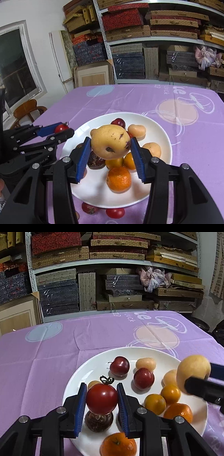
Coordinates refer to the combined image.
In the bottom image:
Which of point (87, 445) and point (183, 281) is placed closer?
point (87, 445)

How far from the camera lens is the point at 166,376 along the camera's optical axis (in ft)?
0.745

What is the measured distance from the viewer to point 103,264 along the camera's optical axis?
111.7 centimetres

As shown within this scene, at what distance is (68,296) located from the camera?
3.711 feet

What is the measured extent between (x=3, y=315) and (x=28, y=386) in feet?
3.869

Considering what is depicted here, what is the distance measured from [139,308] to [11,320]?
4.353 feet

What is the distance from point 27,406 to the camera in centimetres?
19.4

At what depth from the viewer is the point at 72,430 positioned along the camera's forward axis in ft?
0.193

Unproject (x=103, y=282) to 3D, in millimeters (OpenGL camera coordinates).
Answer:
(-82, 634, -1209)

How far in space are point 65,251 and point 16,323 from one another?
2.676 ft

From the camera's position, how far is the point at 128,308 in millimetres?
1280

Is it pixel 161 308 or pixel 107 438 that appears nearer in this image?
pixel 107 438

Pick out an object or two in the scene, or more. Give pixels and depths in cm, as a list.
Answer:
- purple tablecloth [23, 370]: 27.6 cm
- white plate [79, 379]: 22.6 cm
- red tomato [102, 399]: 9.8 cm

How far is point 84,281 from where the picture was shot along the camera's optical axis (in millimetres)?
1096

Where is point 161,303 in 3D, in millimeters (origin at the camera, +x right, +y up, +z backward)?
(529, 437, -1229)

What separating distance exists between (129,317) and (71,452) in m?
0.518

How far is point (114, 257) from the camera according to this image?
0.980 meters

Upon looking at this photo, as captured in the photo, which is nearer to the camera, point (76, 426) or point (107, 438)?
point (76, 426)
